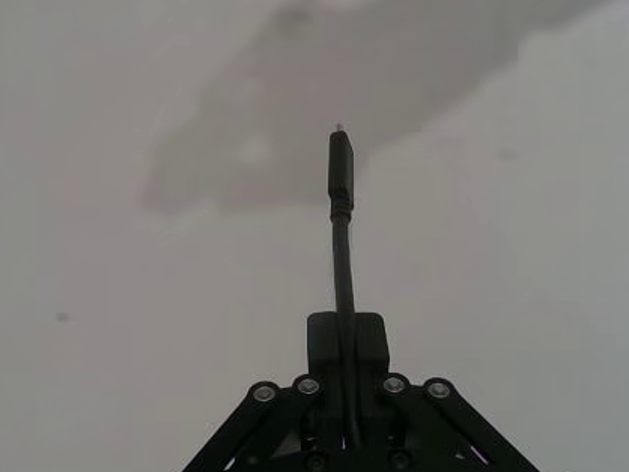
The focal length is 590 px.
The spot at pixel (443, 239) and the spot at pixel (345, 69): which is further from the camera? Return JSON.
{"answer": "spot at pixel (345, 69)"}
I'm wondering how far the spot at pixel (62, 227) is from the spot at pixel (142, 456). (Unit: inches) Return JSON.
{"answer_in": 5.3}
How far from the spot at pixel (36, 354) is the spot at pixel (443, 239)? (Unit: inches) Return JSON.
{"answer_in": 8.8}
